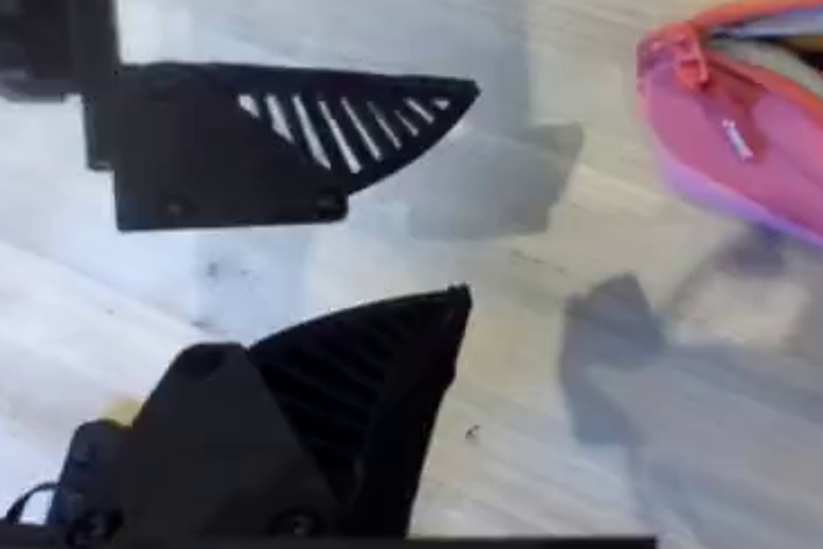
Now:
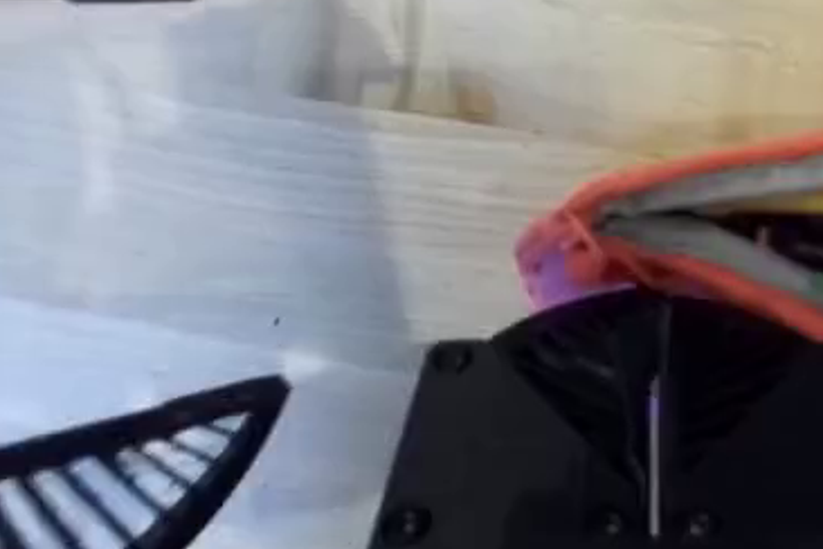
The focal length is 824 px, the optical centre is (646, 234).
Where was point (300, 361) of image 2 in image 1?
hidden
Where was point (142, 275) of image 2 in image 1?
[344, 38]
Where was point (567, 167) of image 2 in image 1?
[688, 3]
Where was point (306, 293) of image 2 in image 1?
[467, 72]
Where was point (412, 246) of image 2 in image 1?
[554, 47]
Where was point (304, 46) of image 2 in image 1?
out of view
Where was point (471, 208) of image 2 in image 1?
[605, 24]
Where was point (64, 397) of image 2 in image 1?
hidden
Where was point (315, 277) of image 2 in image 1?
[476, 61]
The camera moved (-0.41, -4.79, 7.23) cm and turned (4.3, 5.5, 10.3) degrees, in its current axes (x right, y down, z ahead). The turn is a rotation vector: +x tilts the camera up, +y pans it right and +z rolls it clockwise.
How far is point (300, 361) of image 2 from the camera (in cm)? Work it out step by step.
Match in image 1: hidden, so can't triangulate
Estimated depth ≈ 29.3 cm
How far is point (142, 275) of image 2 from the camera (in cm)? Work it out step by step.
Match in image 1: (344, 38)
Lens distortion: small
Without the rotation = (344, 38) rotated by (-4.3, -5.5, -10.3) degrees = (230, 161)
Parallax in y = 161 - 275 = -114 px
Pixels from centre = 161 - 234 = -73 px
Depth = (focal length · move down - pixels from centre · move ahead) / parallax = (824 · (-4.79) - (-73) · 7.23) / (-114) = (-3946.96 - (-527.79)) / (-114) = -3419.17 / (-114) = 30.0 cm
